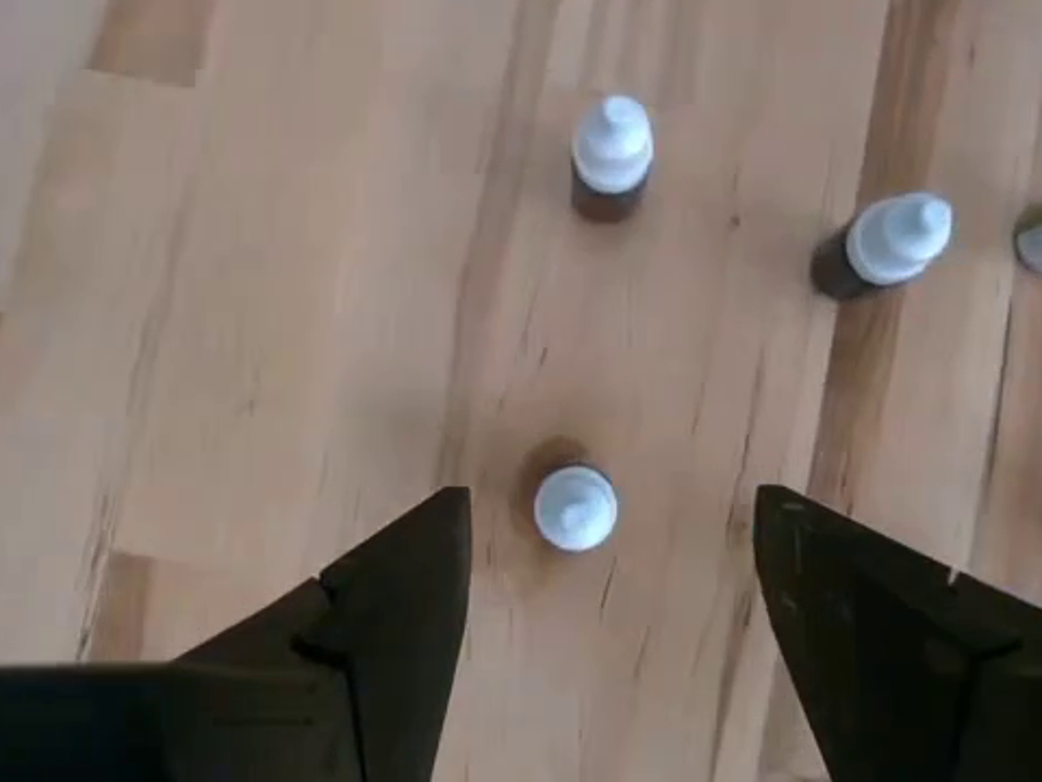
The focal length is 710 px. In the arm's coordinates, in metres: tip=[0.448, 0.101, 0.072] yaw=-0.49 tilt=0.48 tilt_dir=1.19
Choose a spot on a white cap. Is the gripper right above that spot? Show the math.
White cap: pixel (574, 502)
Going straight down, the gripper lands at: (618, 505)
Error right in the image ≈ -0.009 m
Error up in the image ≈ 0.001 m
Image right, in the arm's axes = (cos(yaw), sin(yaw)) = (cos(-0.49), sin(-0.49)) = (0.882, -0.471)
Image up, in the arm's axes = (-sin(yaw), cos(yaw)) = (0.471, 0.882)
Move = error right × image right + error up × image up = -0.009 × (0.882, -0.471) + 0.001 × (0.471, 0.882) = (-0.007, 0.005) m
Goal = tip + move = (0.448, 0.101) + (-0.007, 0.005) = (0.441, 0.106) m
Length of the move = √((-0.007)² + 0.005²) = 0.009 m
Lined up (within 0.02 m)? 0.009 < 0.02, so yes
